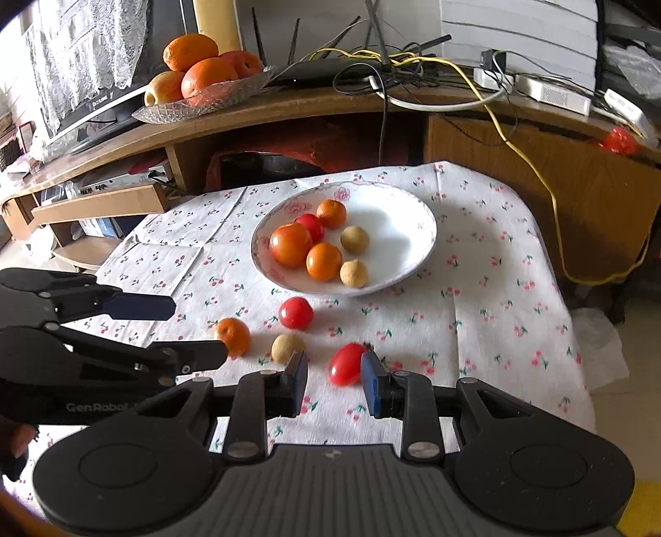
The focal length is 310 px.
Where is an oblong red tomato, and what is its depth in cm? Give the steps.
Pixel: (346, 364)
Edge pixels: (341, 386), (352, 342)
Size in pixels = sqrt((352 - 341)^2 + (386 - 342)^2) = 45 px
True size: about 3.1 cm
Distance from the camera = focal length * true size / size in pixels = 310 * 3.1 / 45 = 21.4 cm
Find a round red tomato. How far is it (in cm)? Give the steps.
Pixel: (296, 313)
Edge pixels: (278, 313), (314, 314)
Size in pixels = sqrt((314 - 278)^2 + (314 - 313)^2) = 36 px
True size: about 2.9 cm
Distance from the camera = focal length * true size / size in pixels = 310 * 2.9 / 36 = 25.0 cm
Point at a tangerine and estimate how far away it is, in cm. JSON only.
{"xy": [234, 336], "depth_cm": 23.1}
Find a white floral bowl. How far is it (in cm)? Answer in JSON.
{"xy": [405, 215], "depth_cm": 31.2}
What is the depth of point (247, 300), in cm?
28.6
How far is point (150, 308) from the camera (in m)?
0.184
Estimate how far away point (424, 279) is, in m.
0.271
